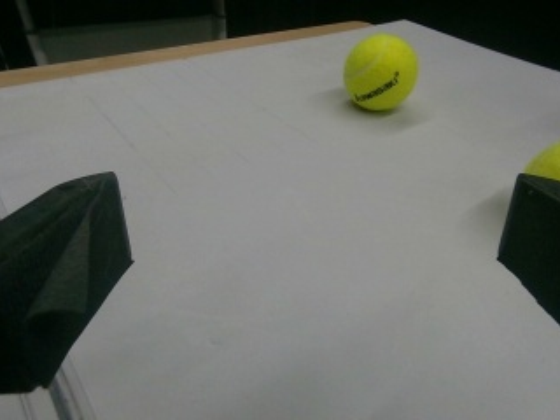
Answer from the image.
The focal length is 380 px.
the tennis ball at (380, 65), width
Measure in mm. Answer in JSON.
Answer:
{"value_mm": 62}
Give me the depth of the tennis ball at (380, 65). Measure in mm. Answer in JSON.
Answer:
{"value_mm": 320}
